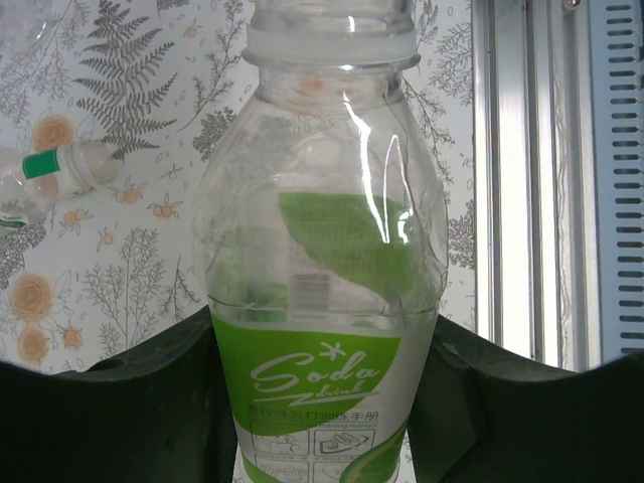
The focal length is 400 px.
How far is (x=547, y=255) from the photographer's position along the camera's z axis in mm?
299

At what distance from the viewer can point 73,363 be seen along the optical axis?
1.103ft

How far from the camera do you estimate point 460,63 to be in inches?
12.61

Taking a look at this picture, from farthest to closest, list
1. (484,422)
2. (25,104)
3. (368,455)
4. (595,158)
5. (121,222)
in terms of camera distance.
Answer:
(25,104) → (121,222) → (595,158) → (368,455) → (484,422)

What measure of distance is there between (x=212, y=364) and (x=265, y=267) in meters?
0.03

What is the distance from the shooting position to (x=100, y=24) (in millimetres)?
364

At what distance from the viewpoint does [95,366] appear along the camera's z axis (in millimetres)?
72

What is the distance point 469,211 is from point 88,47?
0.37m

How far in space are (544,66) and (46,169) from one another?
40.4 centimetres

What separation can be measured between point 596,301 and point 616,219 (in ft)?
0.21

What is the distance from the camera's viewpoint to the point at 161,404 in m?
0.07

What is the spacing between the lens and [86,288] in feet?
1.12

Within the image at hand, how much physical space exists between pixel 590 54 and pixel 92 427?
0.40 metres

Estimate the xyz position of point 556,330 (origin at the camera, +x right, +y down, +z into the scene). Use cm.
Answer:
(17.9, 6.6, 29.3)

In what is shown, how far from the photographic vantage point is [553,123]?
307mm

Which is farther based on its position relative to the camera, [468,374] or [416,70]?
[416,70]

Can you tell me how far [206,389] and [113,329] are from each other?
0.951 feet

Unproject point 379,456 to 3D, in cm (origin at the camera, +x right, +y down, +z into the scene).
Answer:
(1.7, 5.8, 10.6)

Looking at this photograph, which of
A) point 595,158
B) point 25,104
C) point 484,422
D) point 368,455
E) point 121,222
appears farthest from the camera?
point 25,104

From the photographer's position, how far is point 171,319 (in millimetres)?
329

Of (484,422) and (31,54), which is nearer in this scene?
(484,422)

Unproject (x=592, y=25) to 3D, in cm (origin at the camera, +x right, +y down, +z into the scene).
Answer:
(21.8, -17.2, 31.0)

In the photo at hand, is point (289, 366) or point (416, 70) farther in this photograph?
point (416, 70)
